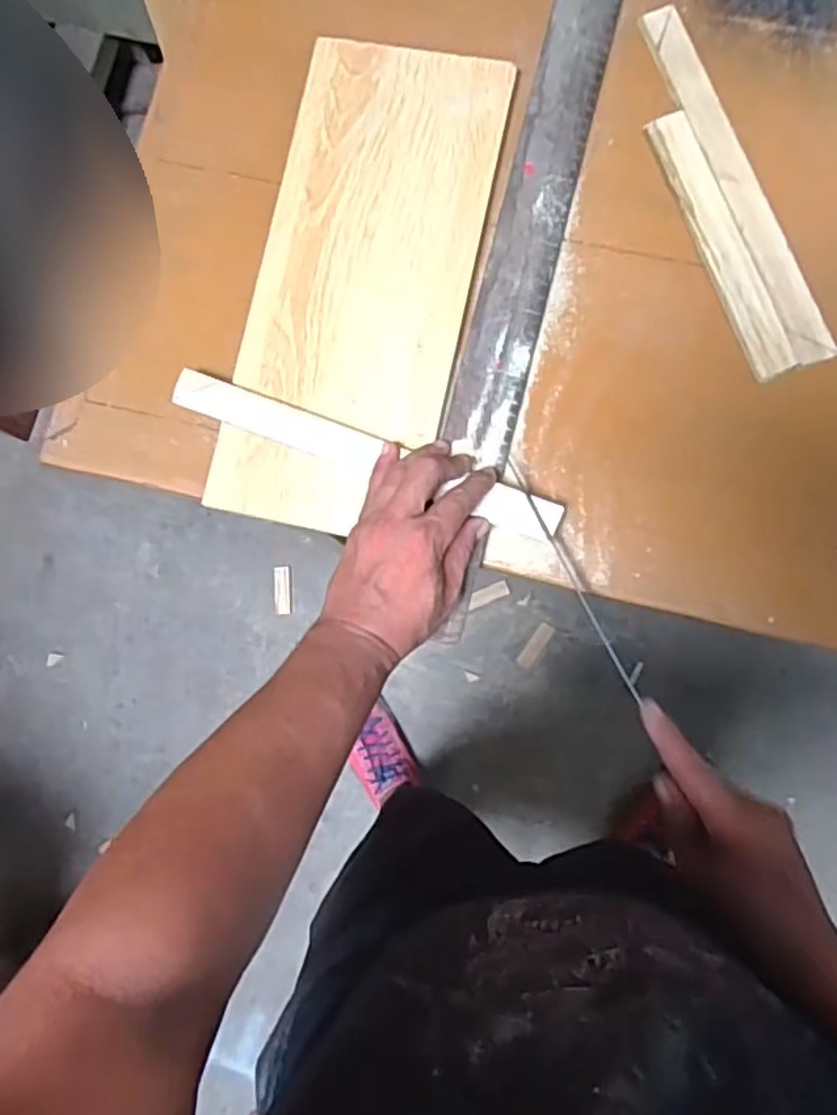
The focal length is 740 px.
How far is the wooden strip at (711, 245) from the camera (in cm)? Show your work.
Endpoints: (661, 117), (778, 374)
Physical size ≈ 20.4 cm
Size in pixels = √((778 − 661)² + (374 − 117)²) = 282 px
Distance from the camera = focal length × physical size / size in pixels = 740 × 20.4 / 282 = 53.5 cm
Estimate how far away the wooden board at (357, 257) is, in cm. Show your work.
Endpoints: (423, 49), (304, 527)
Physical size ≈ 36.4 cm
Size in pixels = √((423 − 304)² + (527 − 49)²) = 493 px
Distance from the camera = focal length × physical size / size in pixels = 740 × 36.4 / 493 = 54.6 cm
